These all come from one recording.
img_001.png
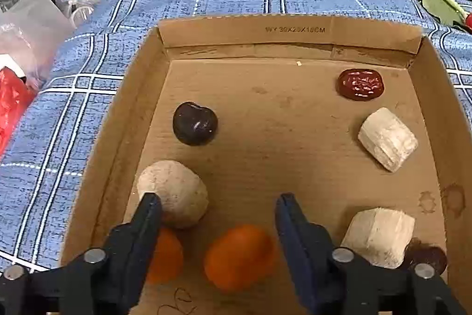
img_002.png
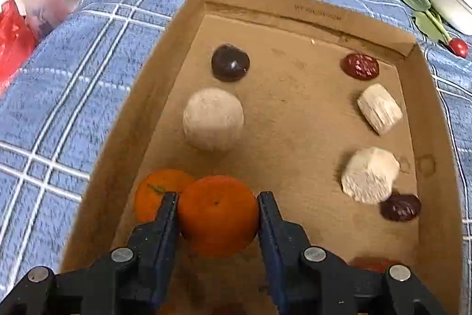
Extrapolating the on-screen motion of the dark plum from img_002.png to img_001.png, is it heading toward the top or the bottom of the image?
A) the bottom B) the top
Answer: A)
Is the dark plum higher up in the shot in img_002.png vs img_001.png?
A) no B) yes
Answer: B)
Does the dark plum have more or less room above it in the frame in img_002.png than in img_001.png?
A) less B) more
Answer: A)
